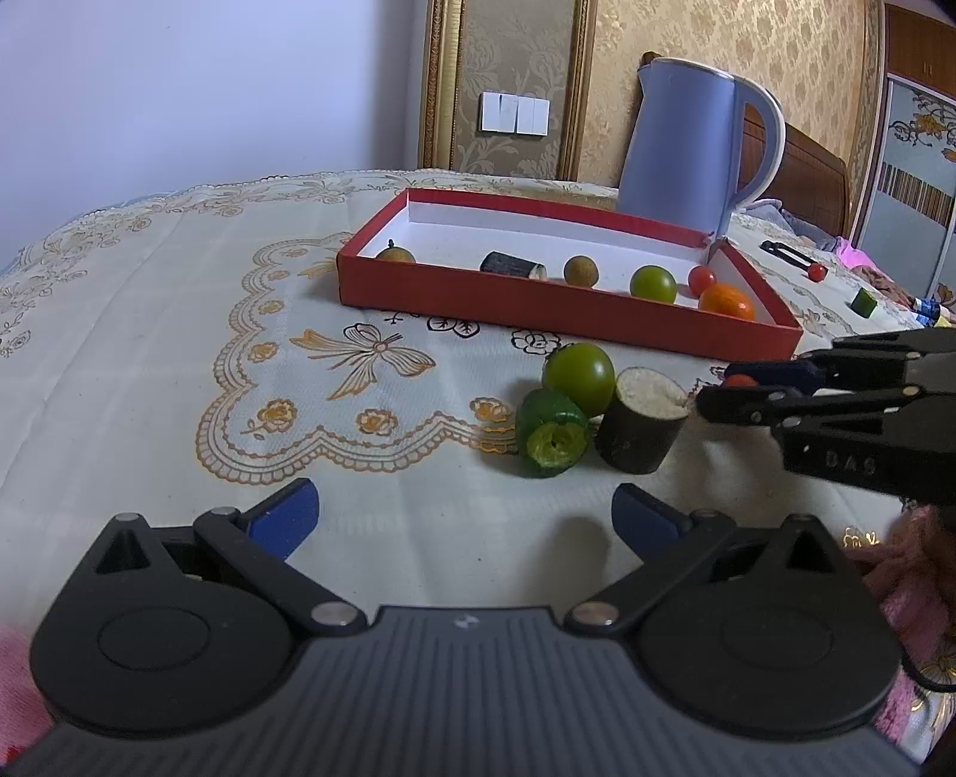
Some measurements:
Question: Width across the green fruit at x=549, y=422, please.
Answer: It measures about 0.028 m.

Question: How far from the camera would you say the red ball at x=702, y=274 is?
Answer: Around 0.323 m.

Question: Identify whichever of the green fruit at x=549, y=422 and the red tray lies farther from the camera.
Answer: The red tray is further away.

